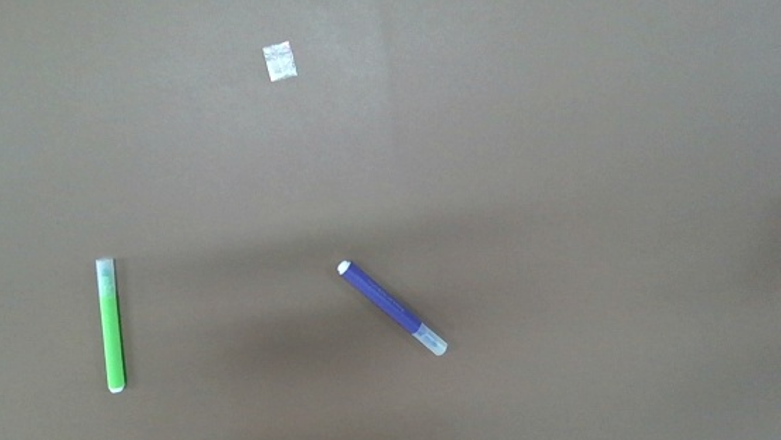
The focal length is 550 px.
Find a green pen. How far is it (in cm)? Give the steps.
Location: (114, 370)
Endpoints: (104, 258), (117, 393)
Apparent size = sqrt((117 - 104)^2 + (393 - 258)^2) = 136 px
Actual size: about 13.3 cm
Distance = focal length * actual size / apparent size = 550 * 13.3 / 136 = 53.8 cm
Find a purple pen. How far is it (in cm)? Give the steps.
Location: (350, 271)
Endpoints: (340, 263), (444, 351)
Apparent size = sqrt((444 - 340)^2 + (351 - 263)^2) = 136 px
Actual size: about 13.5 cm
Distance = focal length * actual size / apparent size = 550 * 13.5 / 136 = 54.6 cm
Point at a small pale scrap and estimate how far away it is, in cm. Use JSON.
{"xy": [278, 55], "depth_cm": 47.7}
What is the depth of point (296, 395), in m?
0.54
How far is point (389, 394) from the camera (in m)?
0.55
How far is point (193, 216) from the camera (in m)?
0.50
